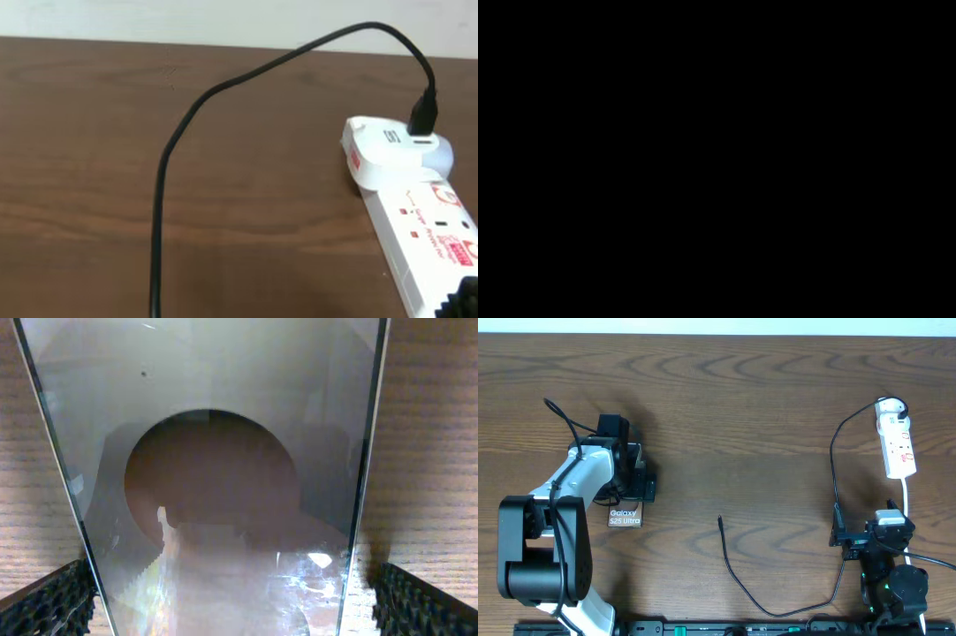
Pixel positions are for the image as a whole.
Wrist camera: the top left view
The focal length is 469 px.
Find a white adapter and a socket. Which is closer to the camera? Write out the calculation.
White adapter: pixel (393, 143), depth ~ 33.4 cm
Socket: pixel (428, 231), depth ~ 29.2 cm
Compare the depths: 29.2 < 33.4
Answer: socket
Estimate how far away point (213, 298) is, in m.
0.285
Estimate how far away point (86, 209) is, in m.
0.346
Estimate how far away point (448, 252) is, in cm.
27.7
